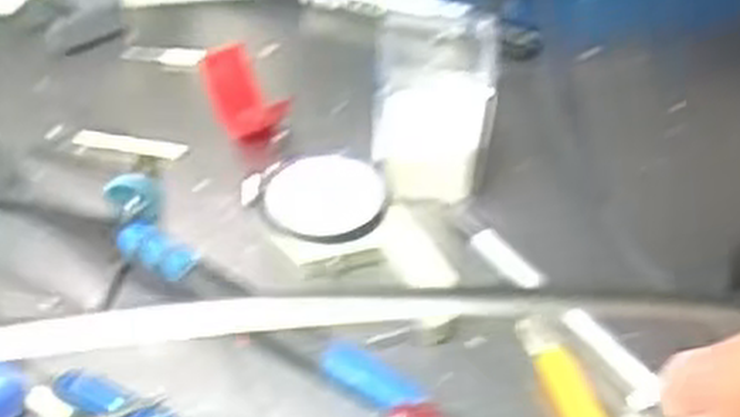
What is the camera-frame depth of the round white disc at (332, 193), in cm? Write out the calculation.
Edge pixels: (260, 198), (388, 198)
True size across the view ~ 3.9 cm
Size in the image = 388 - 260 = 128 px
Focal length ~ 1080 px
Distance from the camera = focal length * true size / size in the image = 1080 * 3.9 / 128 = 32.9 cm
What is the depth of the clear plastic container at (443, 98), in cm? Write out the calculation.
Edge pixels: (439, 17), (429, 201)
True size across the view ~ 5.9 cm
Size in the image = sqrt((439 - 429)**2 + (201 - 17)**2) = 184 px
Distance from the camera = focal length * true size / size in the image = 1080 * 5.9 / 184 = 34.6 cm
